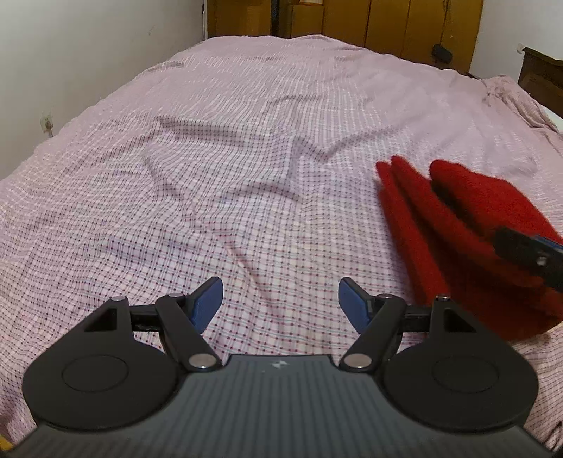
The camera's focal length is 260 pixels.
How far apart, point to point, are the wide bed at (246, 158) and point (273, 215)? 0.101 metres
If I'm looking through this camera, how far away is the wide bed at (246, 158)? 0.334 metres
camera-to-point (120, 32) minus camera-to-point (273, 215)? 1.038 metres
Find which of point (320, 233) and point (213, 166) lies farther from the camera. point (213, 166)
